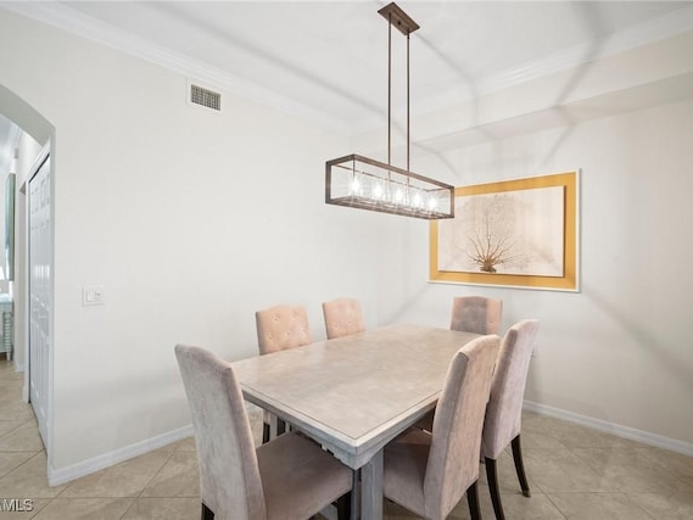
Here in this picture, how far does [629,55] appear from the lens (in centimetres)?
231

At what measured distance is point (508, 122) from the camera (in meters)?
2.90

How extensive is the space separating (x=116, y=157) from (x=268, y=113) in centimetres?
137

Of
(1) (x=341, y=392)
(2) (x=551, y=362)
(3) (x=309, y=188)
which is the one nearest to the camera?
(1) (x=341, y=392)

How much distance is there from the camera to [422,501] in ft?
4.51

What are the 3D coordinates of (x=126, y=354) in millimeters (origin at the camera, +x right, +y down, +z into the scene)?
(-1489, 640, 2289)

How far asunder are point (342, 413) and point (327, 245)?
2.55 metres

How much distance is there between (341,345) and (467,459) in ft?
3.55

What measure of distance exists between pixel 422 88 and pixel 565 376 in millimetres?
2767

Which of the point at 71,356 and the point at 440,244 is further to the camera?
the point at 440,244

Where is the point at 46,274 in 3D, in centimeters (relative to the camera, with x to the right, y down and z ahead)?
(-206, 10, 232)

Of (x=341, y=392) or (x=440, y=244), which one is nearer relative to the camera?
(x=341, y=392)

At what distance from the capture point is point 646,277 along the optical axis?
2607mm

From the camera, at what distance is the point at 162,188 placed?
8.04ft

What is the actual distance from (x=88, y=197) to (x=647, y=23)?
145 inches

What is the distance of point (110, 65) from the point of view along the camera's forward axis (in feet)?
7.27

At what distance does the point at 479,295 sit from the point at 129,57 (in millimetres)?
3483

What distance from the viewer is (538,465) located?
2.28 metres

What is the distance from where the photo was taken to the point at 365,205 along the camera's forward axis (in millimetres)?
2062

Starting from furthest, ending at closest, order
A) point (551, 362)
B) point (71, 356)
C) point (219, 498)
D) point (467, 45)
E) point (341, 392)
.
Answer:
point (551, 362)
point (467, 45)
point (71, 356)
point (341, 392)
point (219, 498)

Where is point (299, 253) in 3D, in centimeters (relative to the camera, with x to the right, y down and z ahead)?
(-48, -6, 346)

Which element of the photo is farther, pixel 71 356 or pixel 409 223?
pixel 409 223

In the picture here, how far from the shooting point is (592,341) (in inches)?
112
